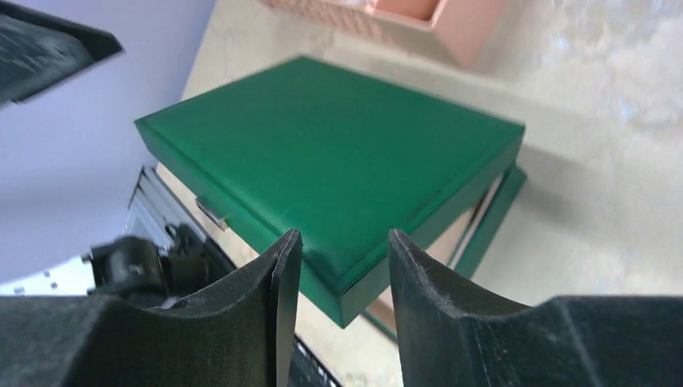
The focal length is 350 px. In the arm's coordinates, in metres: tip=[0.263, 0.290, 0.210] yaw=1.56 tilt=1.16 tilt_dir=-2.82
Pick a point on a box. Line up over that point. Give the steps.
Box: pixel (314, 149)
Going straight down, the gripper lands at: (367, 236)
Offset right in the picture ≈ -0.054 m
Offset up in the picture ≈ 0.056 m
Picture right, in the arm's axes = (cos(yaw), sin(yaw)) = (cos(1.56), sin(1.56)) = (0.011, 1.000)
Picture up, in the arm's axes = (-sin(yaw), cos(yaw)) = (-1.000, 0.011)
Move = offset right × picture right + offset up × picture up = -0.054 × (0.011, 1.000) + 0.056 × (-1.000, 0.011) = (-0.057, -0.053) m
Goal = tip + move = (0.263, 0.290) + (-0.057, -0.053) = (0.206, 0.237) m
Length of the move = √((-0.057)² + (-0.053)²) = 0.078 m
Lined up already (within 0.02 m)? 0.078 ≥ 0.02, so no
